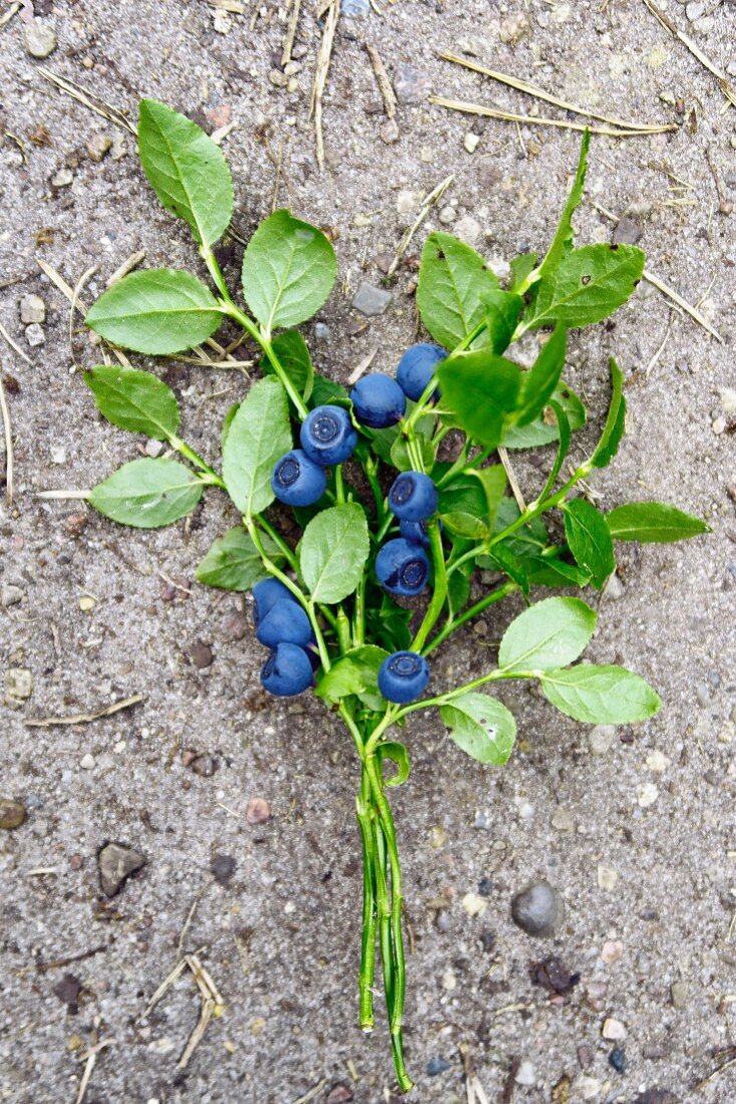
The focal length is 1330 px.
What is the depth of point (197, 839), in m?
0.218
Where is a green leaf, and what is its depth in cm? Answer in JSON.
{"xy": [568, 213], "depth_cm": 18.1}
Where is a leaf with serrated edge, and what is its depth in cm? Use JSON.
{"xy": [186, 170], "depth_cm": 20.9}
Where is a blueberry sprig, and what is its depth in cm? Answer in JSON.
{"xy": [383, 485], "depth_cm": 22.0}
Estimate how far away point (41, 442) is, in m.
0.218
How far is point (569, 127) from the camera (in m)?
0.229
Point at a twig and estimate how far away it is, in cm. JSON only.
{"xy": [539, 118], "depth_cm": 22.8}
